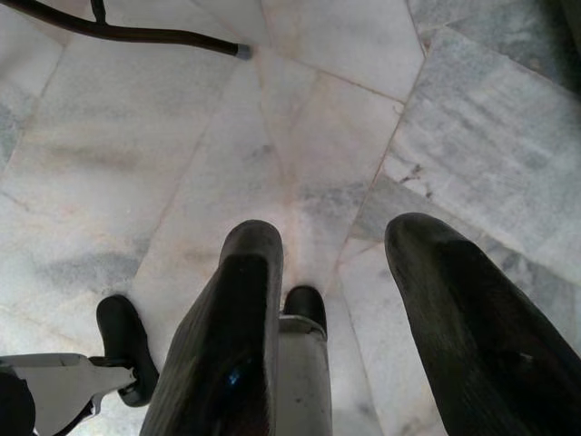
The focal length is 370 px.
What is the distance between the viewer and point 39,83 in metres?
0.694

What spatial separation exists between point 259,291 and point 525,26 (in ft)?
2.674

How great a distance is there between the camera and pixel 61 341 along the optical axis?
0.650 m

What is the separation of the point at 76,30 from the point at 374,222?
1.780 ft

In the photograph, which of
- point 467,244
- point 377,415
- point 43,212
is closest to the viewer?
point 467,244

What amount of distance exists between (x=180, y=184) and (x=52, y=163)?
252mm

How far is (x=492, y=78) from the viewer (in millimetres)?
652

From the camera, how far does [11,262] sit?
2.190 ft

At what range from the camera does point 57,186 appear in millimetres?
674

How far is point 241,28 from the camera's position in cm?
67.8

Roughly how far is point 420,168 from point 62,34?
72.5 cm

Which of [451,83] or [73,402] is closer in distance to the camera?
[73,402]

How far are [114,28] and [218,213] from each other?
32.6 centimetres

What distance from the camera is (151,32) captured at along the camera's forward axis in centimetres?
55.7

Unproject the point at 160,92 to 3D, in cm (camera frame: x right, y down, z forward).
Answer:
(-24.3, -22.7, 67.6)

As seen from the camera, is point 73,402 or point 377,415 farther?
point 377,415

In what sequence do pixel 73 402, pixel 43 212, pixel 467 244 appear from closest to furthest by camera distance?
pixel 467 244 < pixel 73 402 < pixel 43 212

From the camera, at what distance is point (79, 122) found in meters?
0.682

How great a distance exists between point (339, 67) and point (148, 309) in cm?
55.6

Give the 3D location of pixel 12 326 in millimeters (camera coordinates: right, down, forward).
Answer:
(-506, 204, 658)

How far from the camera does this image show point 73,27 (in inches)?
20.10

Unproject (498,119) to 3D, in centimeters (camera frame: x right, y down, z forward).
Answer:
(37.2, -16.9, 64.5)

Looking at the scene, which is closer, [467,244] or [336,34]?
[467,244]
